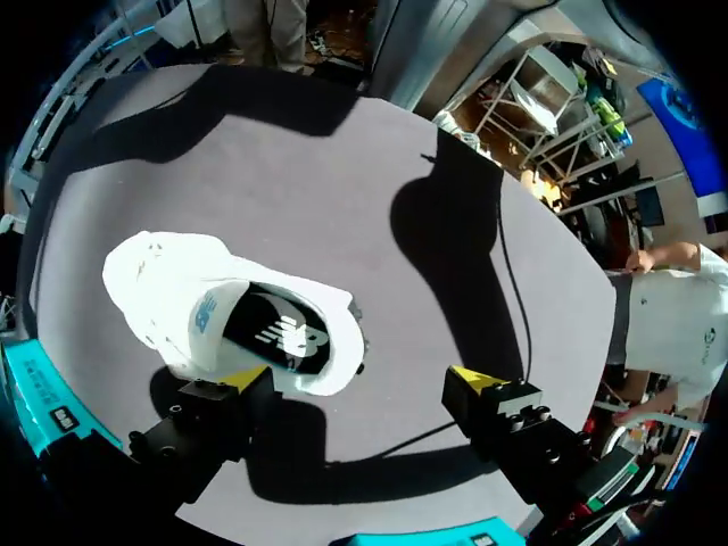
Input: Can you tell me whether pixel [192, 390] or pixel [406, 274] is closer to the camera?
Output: Pixel [192, 390].
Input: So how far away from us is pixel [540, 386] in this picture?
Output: 30.6 cm.
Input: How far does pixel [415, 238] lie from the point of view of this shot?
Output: 27.1 cm.
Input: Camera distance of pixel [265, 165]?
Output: 24.1 cm.
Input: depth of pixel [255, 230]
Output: 23.5 cm.
